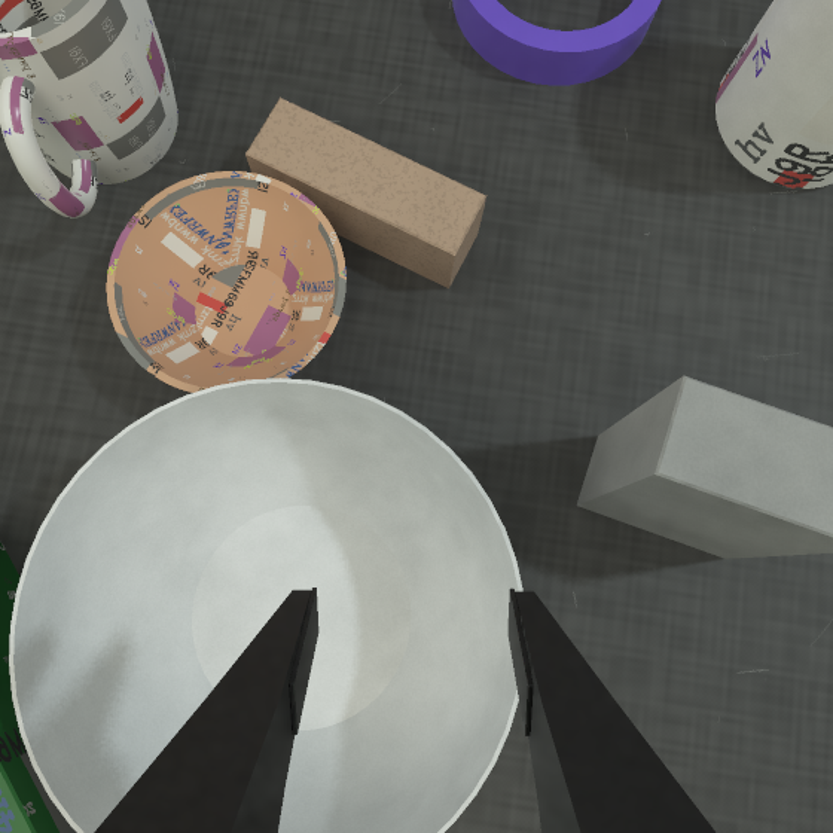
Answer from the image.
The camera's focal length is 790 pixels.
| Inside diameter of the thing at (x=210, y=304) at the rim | 9 cm |
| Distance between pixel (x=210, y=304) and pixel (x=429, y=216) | 10 cm |
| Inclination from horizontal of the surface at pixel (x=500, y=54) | 90° |
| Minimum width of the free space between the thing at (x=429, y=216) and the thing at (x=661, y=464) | 9 cm |
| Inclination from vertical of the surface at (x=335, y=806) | 27° |
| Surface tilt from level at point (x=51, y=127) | 87° |
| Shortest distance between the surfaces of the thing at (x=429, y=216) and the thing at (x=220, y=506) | 8 cm |
